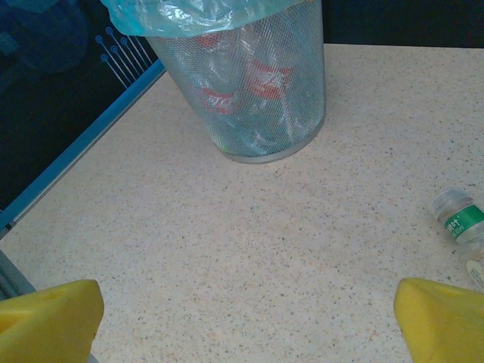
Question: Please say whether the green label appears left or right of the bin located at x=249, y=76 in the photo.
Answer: right

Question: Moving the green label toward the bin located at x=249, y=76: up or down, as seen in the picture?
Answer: up

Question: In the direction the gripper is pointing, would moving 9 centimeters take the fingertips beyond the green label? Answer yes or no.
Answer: no

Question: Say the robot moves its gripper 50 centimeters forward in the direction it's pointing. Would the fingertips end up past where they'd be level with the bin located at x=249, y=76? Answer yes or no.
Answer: yes

